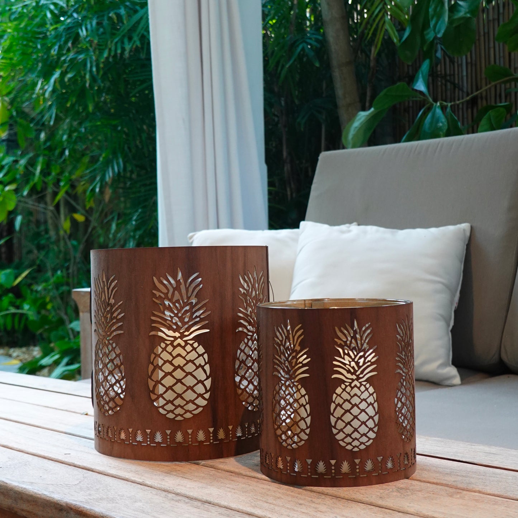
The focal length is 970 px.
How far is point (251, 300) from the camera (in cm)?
126.8
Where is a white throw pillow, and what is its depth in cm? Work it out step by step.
Location: (391, 279)
Edges: (301, 230), (453, 311)
Apparent size = √((453 − 301)² + (311 − 230)²) = 172 px
Physical size ≈ 39.4 cm
Depth = focal length × physical size ÷ apparent size = 970 × 39.4 ÷ 172 = 222.2 cm
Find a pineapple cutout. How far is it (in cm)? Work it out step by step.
Location: (179, 349)
Edges: (178, 268), (180, 419)
Apparent size = √((180 − 178)² + (419 − 268)²) = 151 px
Physical size ≈ 18.9 cm
Depth = focal length × physical size ÷ apparent size = 970 × 18.9 ÷ 151 = 121.4 cm
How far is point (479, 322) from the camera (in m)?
2.284
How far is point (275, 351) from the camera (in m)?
1.148
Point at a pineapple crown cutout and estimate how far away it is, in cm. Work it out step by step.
Location: (179, 308)
Edges: (178, 268), (180, 336)
Apparent size = √((180 − 178)² + (336 − 268)²) = 68 px
Physical size ≈ 8.4 cm
Depth = focal length × physical size ÷ apparent size = 970 × 8.4 ÷ 68 = 119.8 cm
